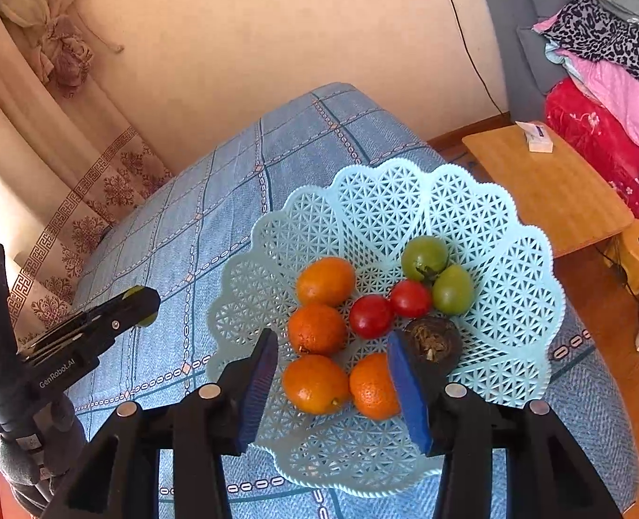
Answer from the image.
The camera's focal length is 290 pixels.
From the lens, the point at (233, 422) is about 6.9 cm away.
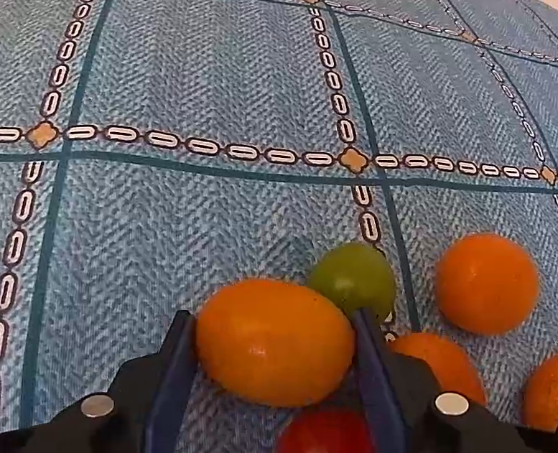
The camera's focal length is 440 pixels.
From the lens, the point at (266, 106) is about 18.7 cm away.
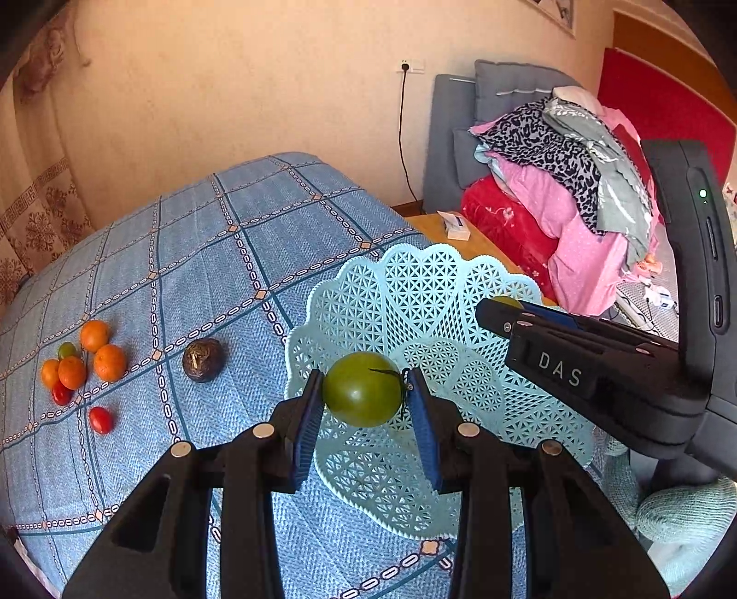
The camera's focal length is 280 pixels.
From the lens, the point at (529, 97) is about 105.4 cm away.
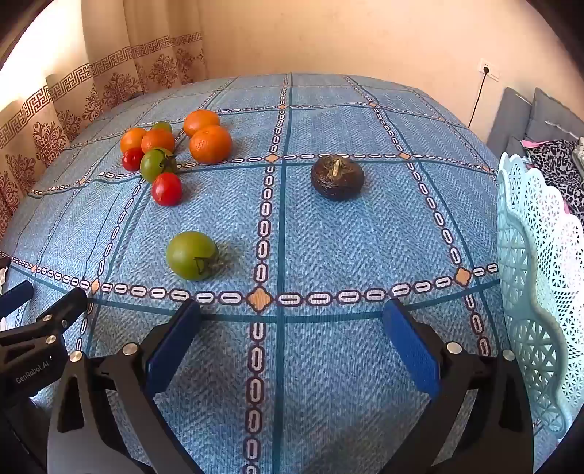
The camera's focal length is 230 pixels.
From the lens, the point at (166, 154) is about 16.3 cm away.
